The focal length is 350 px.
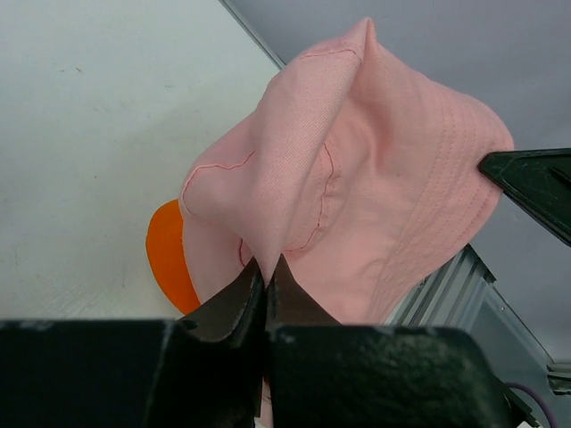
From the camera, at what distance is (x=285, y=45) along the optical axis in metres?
0.609

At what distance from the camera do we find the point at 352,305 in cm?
20.5

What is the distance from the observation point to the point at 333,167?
171mm

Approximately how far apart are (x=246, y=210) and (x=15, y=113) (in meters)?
0.395

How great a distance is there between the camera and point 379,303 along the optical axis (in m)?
0.221

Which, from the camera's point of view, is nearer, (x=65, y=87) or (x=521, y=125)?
(x=65, y=87)

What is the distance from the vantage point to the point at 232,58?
532 mm

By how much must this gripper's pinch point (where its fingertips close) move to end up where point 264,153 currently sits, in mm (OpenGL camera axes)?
(-2, 40, 26)

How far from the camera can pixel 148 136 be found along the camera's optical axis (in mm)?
435

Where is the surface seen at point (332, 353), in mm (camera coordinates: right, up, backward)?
(4, -12, -32)

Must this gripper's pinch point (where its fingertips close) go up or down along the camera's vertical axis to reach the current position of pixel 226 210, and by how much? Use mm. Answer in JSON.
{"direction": "up", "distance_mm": 20}

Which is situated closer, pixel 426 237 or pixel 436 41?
pixel 426 237

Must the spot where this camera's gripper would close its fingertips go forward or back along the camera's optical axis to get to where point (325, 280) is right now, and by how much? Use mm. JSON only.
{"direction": "forward", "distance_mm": 45}

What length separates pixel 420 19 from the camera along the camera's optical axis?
0.455 m

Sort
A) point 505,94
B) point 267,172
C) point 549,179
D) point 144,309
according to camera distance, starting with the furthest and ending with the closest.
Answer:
point 505,94 > point 144,309 > point 549,179 > point 267,172

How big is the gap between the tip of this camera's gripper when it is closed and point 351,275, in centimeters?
7.1

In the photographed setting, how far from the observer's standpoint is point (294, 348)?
32 millimetres

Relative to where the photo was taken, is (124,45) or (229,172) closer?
(229,172)

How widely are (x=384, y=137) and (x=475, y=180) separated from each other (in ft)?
0.227

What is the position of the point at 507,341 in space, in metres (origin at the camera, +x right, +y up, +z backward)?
(0.392, -0.216, -0.608)

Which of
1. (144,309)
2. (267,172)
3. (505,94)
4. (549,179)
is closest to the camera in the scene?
(267,172)

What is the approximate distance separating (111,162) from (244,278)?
0.360 m

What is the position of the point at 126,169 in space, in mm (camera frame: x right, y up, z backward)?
(-185, 57, -411)

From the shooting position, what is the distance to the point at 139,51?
0.466 m

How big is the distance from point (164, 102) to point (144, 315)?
0.269 metres

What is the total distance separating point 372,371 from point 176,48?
1.807 feet

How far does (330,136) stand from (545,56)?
1.266 feet
